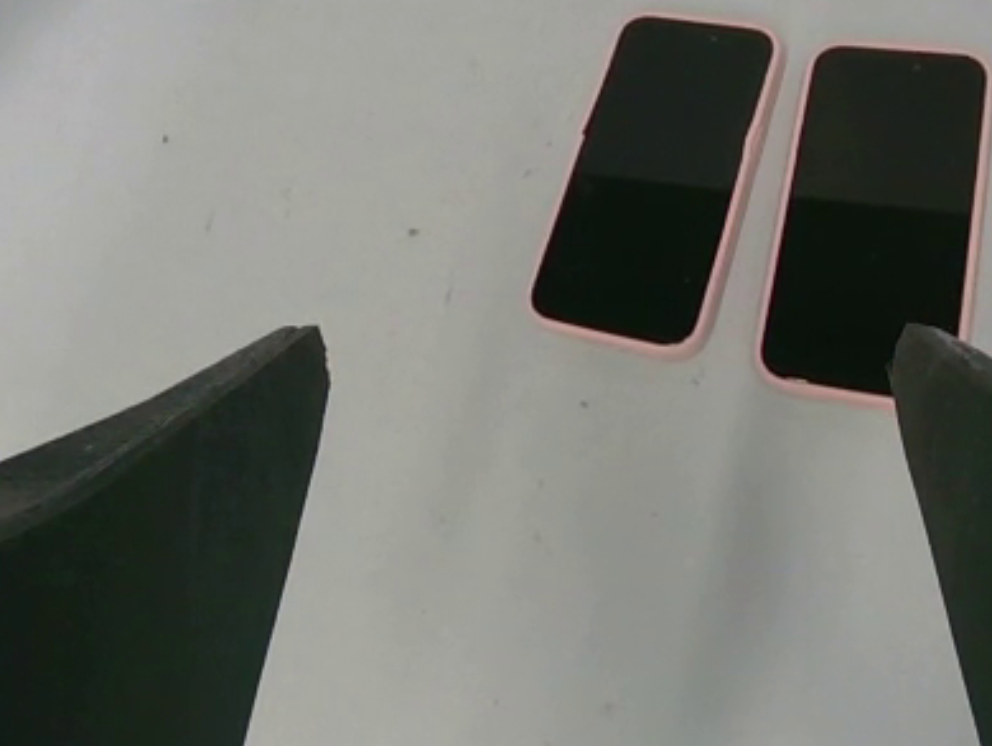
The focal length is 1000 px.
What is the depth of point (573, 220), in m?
0.413
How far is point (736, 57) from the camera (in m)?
0.424
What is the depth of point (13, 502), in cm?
8.3
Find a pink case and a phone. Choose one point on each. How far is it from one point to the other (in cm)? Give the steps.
Pink case: pixel (774, 67), depth ≈ 41.7 cm
Phone: pixel (639, 245), depth ≈ 40.2 cm
Difference across the image ≈ 9.4 cm
Depth difference = 41.7 − 40.2 = 1.5 cm
Distance = √(difference across the image² + depth difference²) = √(9.4² + 1.5²) = 9.5 cm
